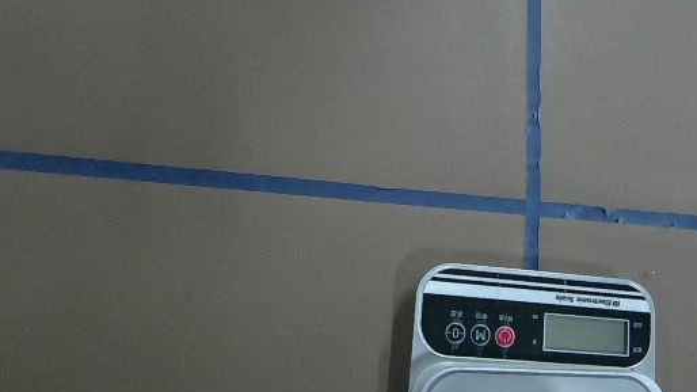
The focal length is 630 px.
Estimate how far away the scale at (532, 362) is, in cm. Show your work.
True size ≈ 14.3 cm
Edges: (410, 386), (658, 386)
Size in the image = 658 − 410 = 248 px
Depth = focal length × true size ÷ size in the image = 630 × 14.3 ÷ 248 = 36.3 cm
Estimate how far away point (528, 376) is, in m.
0.35
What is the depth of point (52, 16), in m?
0.36
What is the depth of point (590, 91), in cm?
42.3
